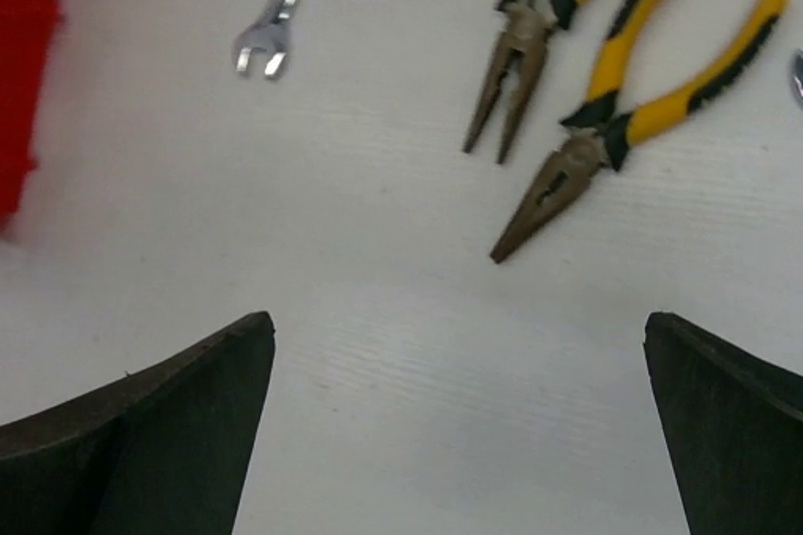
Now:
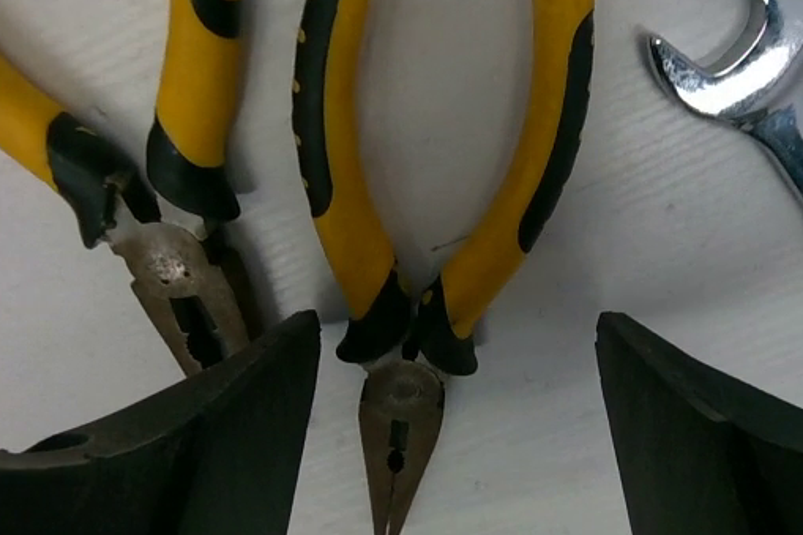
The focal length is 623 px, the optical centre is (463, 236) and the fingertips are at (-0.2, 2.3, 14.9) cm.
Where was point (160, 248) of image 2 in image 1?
[528, 21]
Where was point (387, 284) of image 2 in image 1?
[610, 93]
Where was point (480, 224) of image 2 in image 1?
[668, 96]
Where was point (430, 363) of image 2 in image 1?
[604, 147]
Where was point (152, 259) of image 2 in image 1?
[520, 25]
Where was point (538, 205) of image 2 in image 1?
[705, 91]
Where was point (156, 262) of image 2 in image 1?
[521, 28]
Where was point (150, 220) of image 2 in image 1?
[533, 9]
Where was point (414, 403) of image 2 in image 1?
[579, 166]
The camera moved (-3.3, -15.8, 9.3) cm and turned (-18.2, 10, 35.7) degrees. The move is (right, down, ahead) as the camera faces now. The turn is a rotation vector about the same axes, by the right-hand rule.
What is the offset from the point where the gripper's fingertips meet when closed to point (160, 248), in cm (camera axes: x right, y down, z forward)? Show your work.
In image 1: (528, 21)
Lens distortion: small
With the camera's turn undone = (528, 21) rotated by (18.2, -10, -35.7) degrees = (192, -191)
Shift in y = -191 − 248 = -439 px
Pixels from centre = -191 − 236 = -427 px
Depth = (focal length × move down − pixels from centre × move ahead) / shift = (623 × (-15.8) − (-427) × 9.3) / (-439) = (-9843.4 − (-3971.1)) / (-439) = -5872.3 / (-439) = 13.4 cm
Right of the camera = (x − centre x) × depth / focal length = (160 − 463) × 13.4 / 623 = -6.5 cm
Down from the camera = (y − centre y) × depth / focal length = (248 − 236) × 13.4 / 623 = 0.3 cm
Offset = (right, down, depth) − fingertips = (-6.5, 0.3, 13.4) − (-0.2, 2.3, 14.9) = (-6.3, -2.0, -1.5) cm
Between the fingers? no
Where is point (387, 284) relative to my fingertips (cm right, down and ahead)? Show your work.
In image 1: (610, 93)
Lens distortion: small
With the camera's turn undone = (610, 93) rotated by (18.2, -10, -35.7) degrees = (327, -160)
Shift in y = -160 − 284 = -444 px
Pixels from centre = -160 − 236 = -396 px
Depth = (focal length × move down − pixels from centre × move ahead) / shift = (623 × (-15.8) − (-396) × 9.3) / (-444) = (-9843.4 − (-3682.8)) / (-444) = -6160.6 / (-444) = 13.9 cm
Right of the camera = (x − centre x) × depth / focal length = (387 − 463) × 13.9 / 623 = -1.7 cm
Down from the camera = (y − centre y) × depth / focal length = (284 − 236) × 13.9 / 623 = 1.1 cm
Offset = (right, down, depth) − fingertips = (-1.7, 1.1, 13.9) − (-0.2, 2.3, 14.9) = (-1.5, -1.2, -1.0) cm
Between the fingers? maybe
